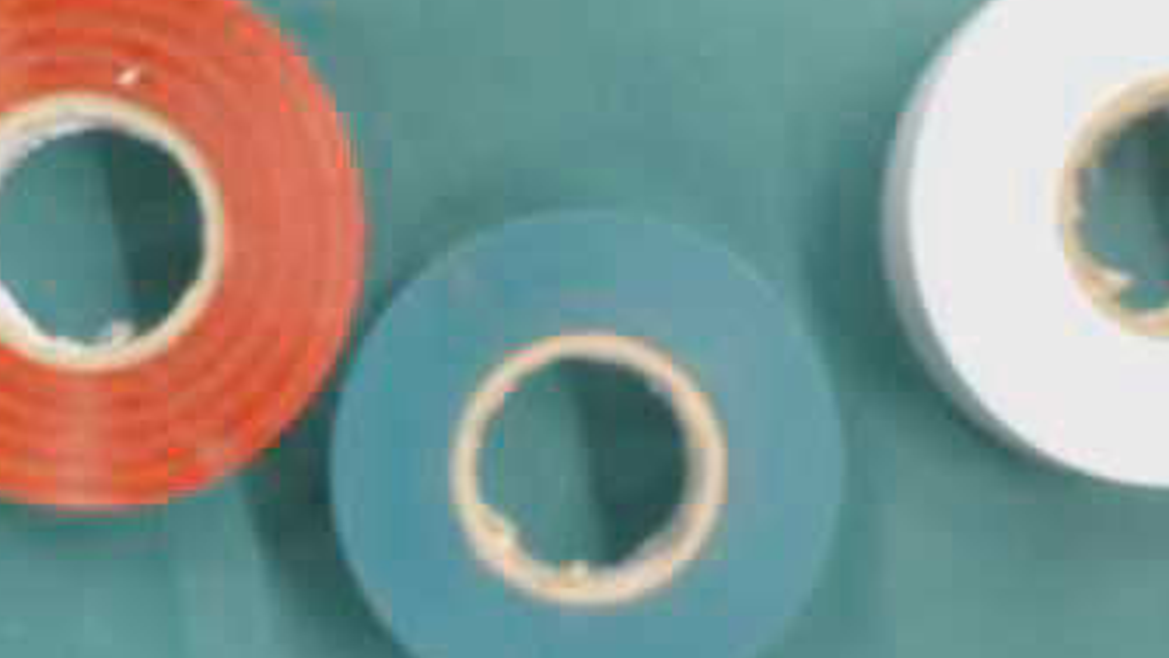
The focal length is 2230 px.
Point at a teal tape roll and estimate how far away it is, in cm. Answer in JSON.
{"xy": [631, 638], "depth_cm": 31.2}
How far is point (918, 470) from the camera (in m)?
0.329
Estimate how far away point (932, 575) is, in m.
0.331
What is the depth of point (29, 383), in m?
0.303
